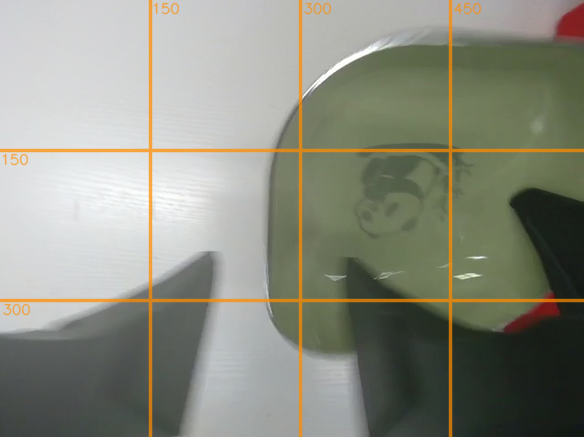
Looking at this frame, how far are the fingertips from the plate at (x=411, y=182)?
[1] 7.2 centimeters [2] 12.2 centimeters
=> 1
